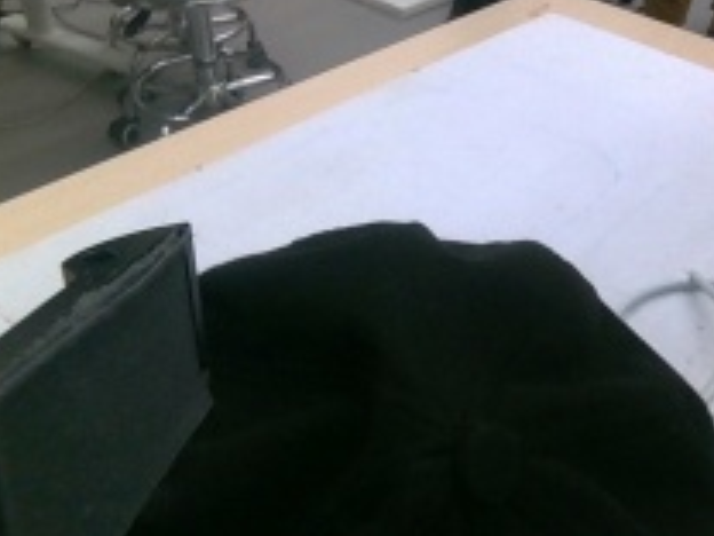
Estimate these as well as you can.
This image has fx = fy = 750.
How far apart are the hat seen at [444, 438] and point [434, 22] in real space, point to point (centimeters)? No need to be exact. I'd say 213 centimeters.
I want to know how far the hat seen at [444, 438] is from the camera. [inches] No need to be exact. I'd say 8 inches.
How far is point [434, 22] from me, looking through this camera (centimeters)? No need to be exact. Around 216 centimeters.
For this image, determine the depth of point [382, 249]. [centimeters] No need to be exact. Approximately 24 centimeters.
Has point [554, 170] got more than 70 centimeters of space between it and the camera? No
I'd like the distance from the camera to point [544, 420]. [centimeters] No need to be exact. Point [544, 420] sits about 22 centimeters away.
